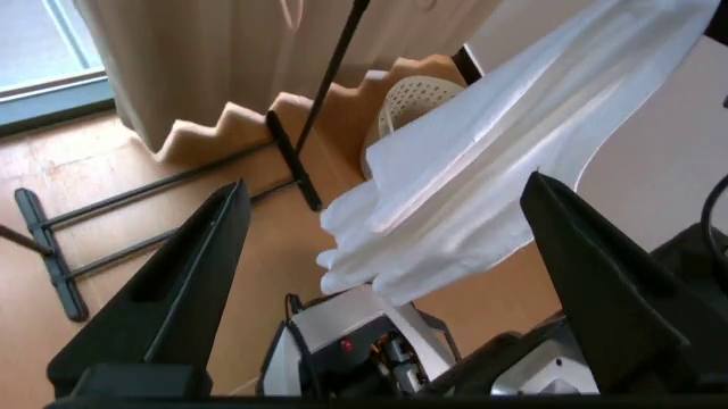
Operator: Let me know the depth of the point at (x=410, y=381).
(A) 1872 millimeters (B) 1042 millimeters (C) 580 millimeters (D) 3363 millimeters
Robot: B
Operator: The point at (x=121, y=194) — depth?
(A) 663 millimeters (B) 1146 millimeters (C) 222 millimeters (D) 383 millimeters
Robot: B
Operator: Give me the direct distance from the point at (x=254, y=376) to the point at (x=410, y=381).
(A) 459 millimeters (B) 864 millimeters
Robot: A
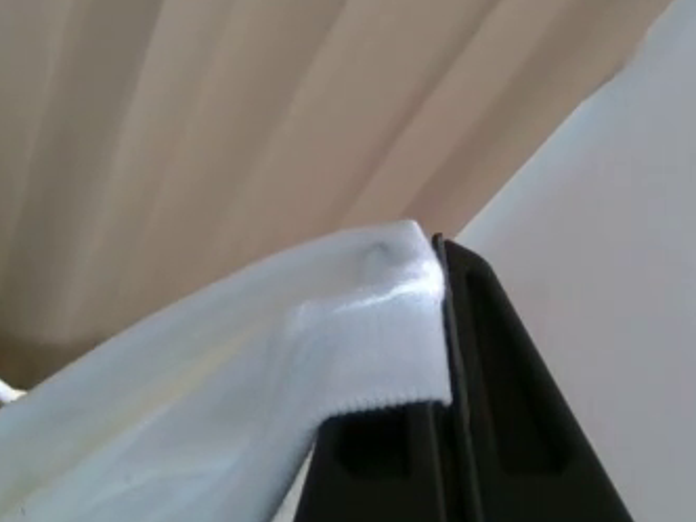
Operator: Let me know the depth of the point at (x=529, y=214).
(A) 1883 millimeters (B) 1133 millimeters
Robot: B
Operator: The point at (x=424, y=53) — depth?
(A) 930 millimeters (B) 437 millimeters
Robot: A
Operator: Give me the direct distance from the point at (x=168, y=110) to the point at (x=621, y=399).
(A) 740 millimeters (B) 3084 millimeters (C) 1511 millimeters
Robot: A
